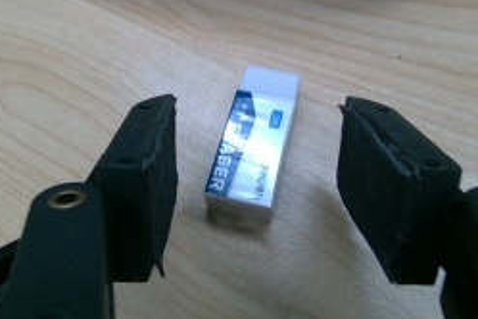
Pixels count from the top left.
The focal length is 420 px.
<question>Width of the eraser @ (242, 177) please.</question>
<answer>roughly 15 mm</answer>
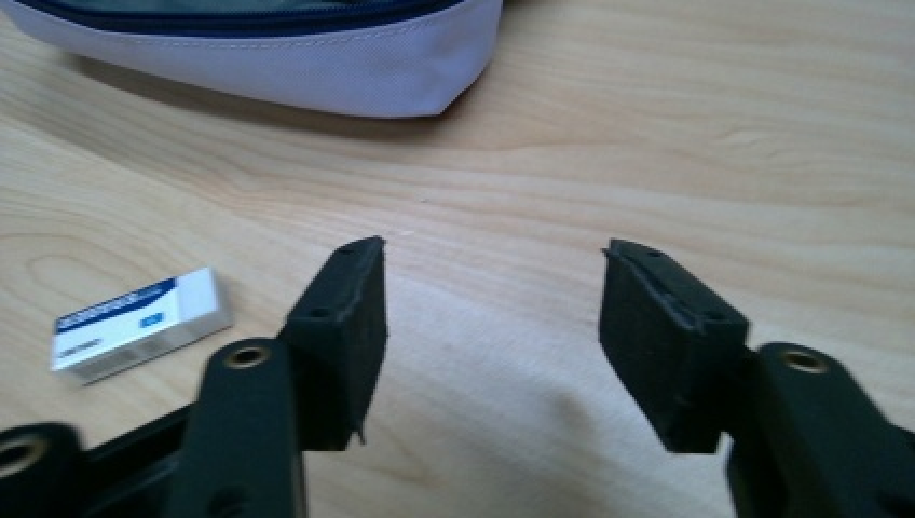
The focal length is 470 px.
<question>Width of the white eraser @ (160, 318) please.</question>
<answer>roughly 20 mm</answer>
